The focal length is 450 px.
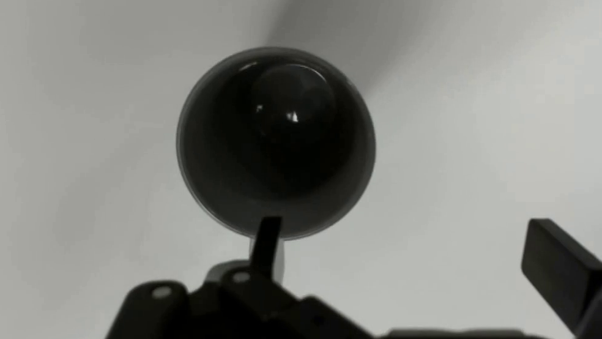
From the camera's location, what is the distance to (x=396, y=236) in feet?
1.08

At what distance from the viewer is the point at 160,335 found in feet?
0.31

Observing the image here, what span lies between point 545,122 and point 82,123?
315 millimetres

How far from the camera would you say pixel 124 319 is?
0.324ft

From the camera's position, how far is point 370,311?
352 mm

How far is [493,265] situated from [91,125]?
1.009 ft

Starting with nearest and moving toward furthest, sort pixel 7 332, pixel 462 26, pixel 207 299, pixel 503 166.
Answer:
pixel 207 299 → pixel 462 26 → pixel 503 166 → pixel 7 332

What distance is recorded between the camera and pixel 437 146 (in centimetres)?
30.7

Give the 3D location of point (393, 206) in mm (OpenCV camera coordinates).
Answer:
(67, 27, 323)

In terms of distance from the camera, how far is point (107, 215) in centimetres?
33.6

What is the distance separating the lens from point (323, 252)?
0.34 m

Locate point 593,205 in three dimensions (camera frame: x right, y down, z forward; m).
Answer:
(0.212, 0.026, 0.315)

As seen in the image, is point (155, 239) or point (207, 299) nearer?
point (207, 299)

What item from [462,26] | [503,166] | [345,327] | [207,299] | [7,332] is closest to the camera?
[345,327]

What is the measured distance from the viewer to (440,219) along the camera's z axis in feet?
1.06

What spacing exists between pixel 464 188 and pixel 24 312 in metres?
0.35

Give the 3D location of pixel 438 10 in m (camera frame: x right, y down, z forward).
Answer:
(0.087, -0.100, 0.280)

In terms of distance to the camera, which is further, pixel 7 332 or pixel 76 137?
pixel 7 332

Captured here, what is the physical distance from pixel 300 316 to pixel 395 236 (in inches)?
9.83

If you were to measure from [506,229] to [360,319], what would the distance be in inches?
5.23

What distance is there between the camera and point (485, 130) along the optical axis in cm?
30.2

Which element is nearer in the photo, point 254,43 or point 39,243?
point 254,43

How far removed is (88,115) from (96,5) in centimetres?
7.1
